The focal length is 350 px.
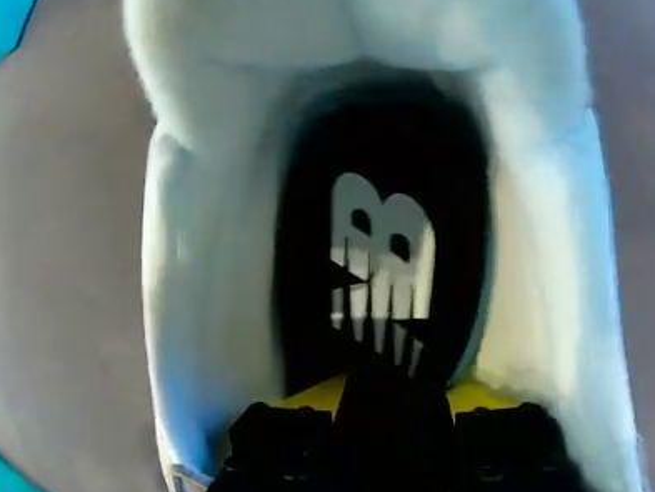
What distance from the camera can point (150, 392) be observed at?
15.5 cm

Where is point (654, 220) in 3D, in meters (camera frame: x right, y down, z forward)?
(0.148, -0.011, 0.110)

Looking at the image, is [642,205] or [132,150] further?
[132,150]

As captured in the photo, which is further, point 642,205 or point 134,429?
point 134,429

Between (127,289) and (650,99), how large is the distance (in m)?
0.274

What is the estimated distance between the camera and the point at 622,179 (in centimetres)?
11.2

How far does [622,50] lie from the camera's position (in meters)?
0.107

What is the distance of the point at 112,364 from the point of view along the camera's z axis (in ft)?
0.521

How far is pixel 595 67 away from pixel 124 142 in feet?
0.750

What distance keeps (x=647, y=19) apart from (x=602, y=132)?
0.306 feet

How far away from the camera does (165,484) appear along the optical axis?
161 mm

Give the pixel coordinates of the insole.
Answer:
(382,266)

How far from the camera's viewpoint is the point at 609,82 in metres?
0.110

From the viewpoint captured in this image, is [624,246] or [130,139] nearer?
[624,246]

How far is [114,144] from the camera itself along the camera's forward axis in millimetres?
151

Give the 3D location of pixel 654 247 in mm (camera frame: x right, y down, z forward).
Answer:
(148, 2, 110)

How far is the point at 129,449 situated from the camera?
6.42 inches

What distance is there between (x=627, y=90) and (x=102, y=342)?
0.969 ft
